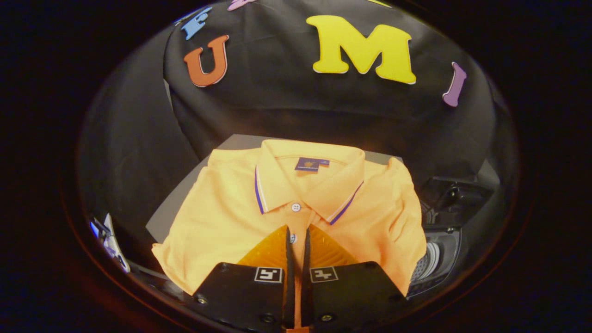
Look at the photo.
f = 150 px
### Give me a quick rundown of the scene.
A wide-angle view shows a folded yellow-orange shirt in front of a black cloth background. Colorful letters, including a yellow M and an orange U, are spread across the top. Two dark gripper fingers with black and white markers reach in from the bottom.

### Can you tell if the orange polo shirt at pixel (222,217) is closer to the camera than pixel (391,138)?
Yes

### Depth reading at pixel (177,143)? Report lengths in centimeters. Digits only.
64.4

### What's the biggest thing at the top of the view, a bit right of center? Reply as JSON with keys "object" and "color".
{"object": "letter M", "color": "yellow"}

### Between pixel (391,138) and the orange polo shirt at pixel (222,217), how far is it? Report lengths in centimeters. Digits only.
65.8

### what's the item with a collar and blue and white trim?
It's a folded yellow-orange polo shirt.

